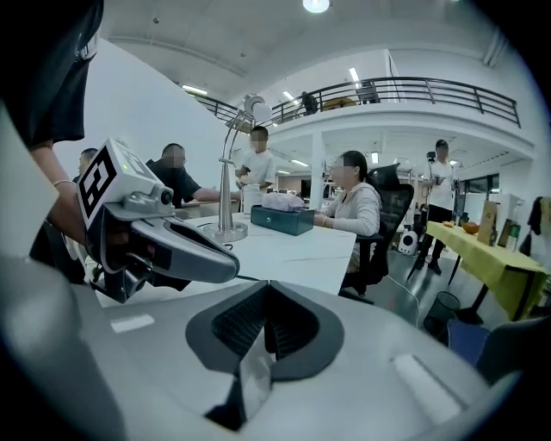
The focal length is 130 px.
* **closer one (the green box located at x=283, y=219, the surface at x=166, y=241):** the surface at x=166, y=241
